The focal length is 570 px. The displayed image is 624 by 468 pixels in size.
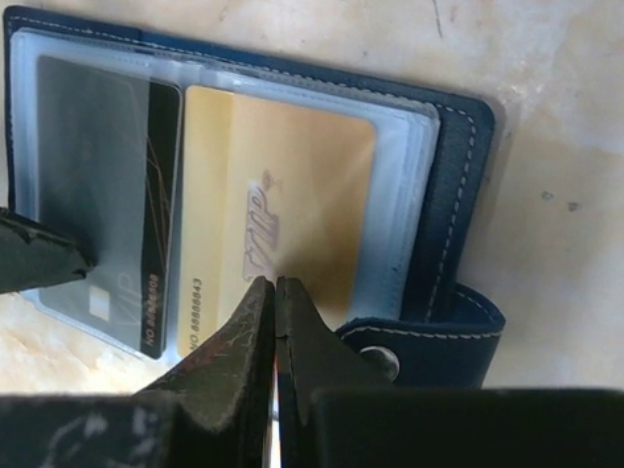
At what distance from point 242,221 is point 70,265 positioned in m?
0.062

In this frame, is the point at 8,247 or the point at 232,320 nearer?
the point at 232,320

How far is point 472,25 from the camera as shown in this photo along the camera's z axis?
0.119 m

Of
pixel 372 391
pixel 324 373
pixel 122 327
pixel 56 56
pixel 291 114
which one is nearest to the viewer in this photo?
pixel 372 391

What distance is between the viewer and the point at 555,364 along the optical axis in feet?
0.426

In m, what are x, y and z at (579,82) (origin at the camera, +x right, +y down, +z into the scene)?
(0.052, -0.030, 0.112)

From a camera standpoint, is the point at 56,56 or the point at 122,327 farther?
the point at 122,327

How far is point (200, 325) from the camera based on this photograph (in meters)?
0.170

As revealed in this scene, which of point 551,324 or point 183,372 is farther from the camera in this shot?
point 551,324

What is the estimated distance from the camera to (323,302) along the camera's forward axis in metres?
0.147

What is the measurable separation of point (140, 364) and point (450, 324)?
0.124 m

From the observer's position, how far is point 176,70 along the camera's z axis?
14.8cm

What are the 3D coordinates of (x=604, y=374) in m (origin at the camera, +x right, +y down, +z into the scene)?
(0.063, 0.030, 0.125)

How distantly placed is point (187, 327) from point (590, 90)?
0.407ft

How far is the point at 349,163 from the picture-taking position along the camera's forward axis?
0.434ft

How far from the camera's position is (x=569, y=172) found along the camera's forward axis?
0.118 m

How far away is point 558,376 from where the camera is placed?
13.0 centimetres

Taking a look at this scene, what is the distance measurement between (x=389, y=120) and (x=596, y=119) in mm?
41

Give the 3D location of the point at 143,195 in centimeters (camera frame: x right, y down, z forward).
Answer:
(-4.9, -1.1, 16.3)

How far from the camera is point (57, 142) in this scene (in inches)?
6.78

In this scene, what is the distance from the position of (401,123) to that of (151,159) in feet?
0.239

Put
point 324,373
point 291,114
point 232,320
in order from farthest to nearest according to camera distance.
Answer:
point 291,114, point 232,320, point 324,373

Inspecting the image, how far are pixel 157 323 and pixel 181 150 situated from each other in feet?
0.186
